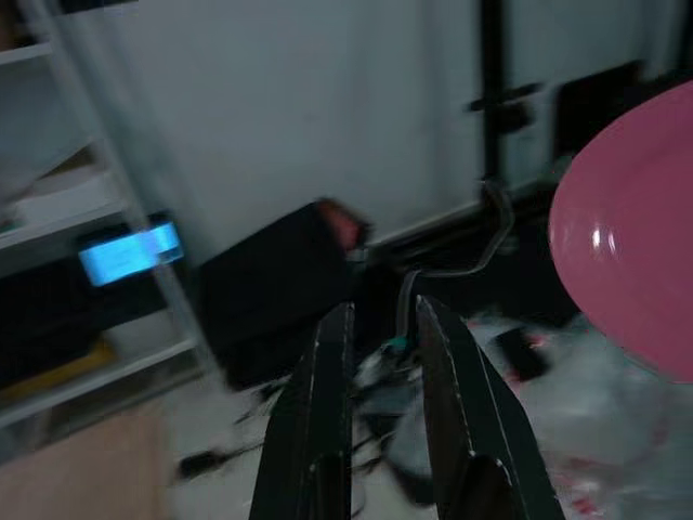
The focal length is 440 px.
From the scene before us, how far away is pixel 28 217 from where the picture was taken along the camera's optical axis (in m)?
0.95

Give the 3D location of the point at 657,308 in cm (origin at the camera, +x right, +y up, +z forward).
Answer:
(15.8, -2.8, 23.0)

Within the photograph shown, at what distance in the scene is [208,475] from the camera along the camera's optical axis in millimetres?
1027

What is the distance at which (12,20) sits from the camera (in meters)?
0.93

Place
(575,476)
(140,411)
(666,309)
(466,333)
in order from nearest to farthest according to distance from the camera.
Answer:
(466,333) < (666,309) < (140,411) < (575,476)

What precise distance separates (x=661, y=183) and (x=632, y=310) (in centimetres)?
8.9

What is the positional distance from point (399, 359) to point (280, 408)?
114.9 cm

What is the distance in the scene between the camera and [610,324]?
0.22m

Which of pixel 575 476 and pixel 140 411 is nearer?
pixel 140 411

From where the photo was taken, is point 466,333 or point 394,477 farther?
point 394,477

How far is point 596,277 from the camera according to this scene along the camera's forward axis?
24.7 cm

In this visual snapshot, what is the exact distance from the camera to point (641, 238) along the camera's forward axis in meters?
0.26

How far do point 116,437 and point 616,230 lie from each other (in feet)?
1.27

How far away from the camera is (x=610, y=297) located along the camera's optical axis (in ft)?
0.78

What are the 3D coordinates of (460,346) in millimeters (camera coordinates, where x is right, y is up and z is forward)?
(20, -18, 85)

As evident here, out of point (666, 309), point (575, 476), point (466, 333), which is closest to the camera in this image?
point (466, 333)

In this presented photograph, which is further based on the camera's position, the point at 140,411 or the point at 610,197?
the point at 140,411

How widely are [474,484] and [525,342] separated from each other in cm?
98.1

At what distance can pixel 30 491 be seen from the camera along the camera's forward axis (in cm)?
32.5

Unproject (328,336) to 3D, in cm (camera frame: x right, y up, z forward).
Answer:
(-0.5, -1.6, 8.8)

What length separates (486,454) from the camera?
6.5 cm

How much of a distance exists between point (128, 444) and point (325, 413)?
0.34 metres
